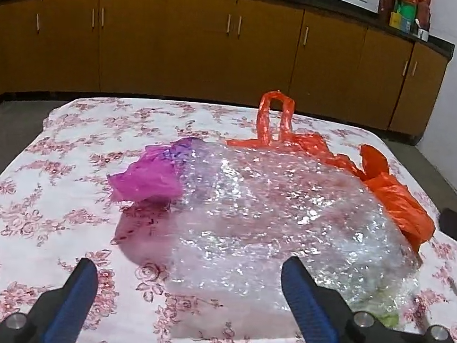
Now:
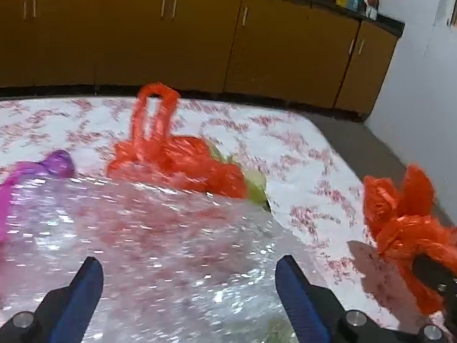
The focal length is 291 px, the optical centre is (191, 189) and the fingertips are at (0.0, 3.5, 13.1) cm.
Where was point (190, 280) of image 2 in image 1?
[330, 230]
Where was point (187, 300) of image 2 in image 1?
[330, 243]
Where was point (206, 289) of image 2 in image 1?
[340, 238]
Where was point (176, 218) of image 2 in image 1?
[321, 184]
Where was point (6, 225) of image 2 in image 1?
[175, 184]
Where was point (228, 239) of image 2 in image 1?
[353, 203]
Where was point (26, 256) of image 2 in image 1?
[197, 209]
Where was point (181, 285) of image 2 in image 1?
[325, 233]
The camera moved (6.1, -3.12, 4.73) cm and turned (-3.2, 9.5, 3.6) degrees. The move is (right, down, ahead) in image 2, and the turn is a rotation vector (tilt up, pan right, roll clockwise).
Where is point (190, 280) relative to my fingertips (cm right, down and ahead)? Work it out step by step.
Match in image 1: (330, 230)
Lens distortion: too large to triangulate
Estimated depth: about 14.2 cm
Right of the camera: about 0.0 cm
Down from the camera: about 4.6 cm
From the fingertips = (right, down, depth) - fingertips = (0.0, 4.6, 14.2) - (0.0, 3.5, 13.1) = (0.0, 1.1, 1.1) cm
Would the fingertips close on that exact spot? maybe
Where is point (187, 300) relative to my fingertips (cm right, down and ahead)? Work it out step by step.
Match in image 1: (330, 243)
Lens distortion: too large to triangulate
Estimated depth: about 13.9 cm
Right of the camera: about -0.2 cm
Down from the camera: about 5.6 cm
From the fingertips = (right, down, depth) - fingertips = (-0.2, 5.6, 13.9) - (0.0, 3.5, 13.1) = (-0.2, 2.1, 0.8) cm
Would the fingertips close on that exact spot? no
